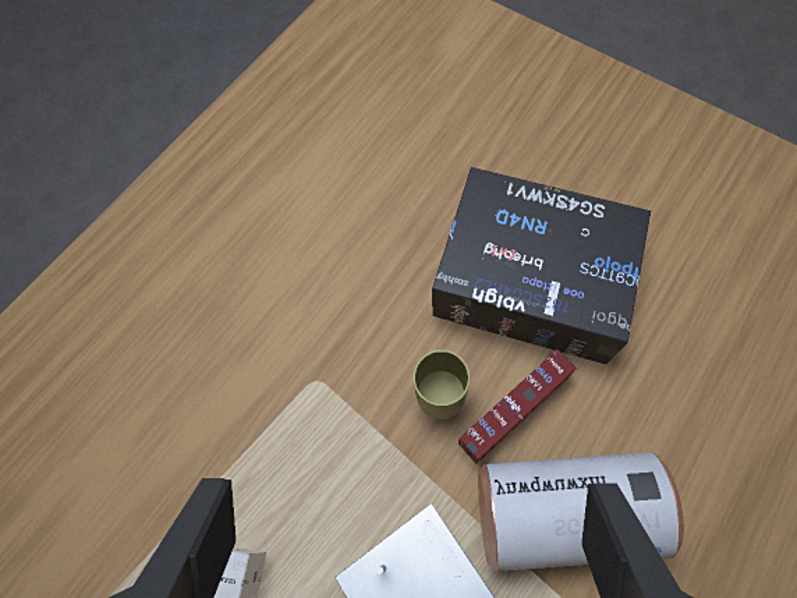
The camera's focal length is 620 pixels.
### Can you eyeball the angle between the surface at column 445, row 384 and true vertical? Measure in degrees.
90

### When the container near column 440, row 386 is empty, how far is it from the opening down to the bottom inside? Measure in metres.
0.05

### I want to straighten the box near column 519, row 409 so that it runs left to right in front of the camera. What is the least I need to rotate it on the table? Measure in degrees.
40

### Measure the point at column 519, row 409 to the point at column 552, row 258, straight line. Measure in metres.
0.11

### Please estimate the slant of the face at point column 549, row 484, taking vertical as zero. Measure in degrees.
62

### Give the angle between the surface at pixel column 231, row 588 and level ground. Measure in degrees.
1

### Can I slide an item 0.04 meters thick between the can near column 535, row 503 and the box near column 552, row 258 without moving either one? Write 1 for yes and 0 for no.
1

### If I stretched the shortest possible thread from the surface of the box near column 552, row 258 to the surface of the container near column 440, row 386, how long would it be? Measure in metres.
0.04

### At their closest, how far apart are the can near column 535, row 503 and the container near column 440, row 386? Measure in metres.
0.04

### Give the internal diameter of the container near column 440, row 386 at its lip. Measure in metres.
0.04

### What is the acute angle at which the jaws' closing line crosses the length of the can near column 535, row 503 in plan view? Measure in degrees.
4

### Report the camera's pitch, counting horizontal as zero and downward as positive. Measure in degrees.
69

